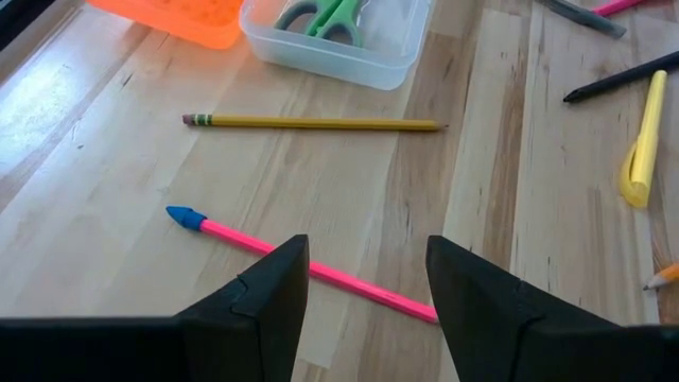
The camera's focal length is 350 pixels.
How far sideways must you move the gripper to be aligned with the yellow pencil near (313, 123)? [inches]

left 1.2 in

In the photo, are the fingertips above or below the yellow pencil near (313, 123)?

below

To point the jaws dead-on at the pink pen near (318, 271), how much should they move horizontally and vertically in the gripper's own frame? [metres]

left 0.024 m / down 0.054 m

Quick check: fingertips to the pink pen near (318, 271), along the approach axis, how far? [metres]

0.075 m

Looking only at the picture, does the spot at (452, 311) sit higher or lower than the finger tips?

lower

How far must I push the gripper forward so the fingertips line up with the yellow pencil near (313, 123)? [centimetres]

15.2 cm

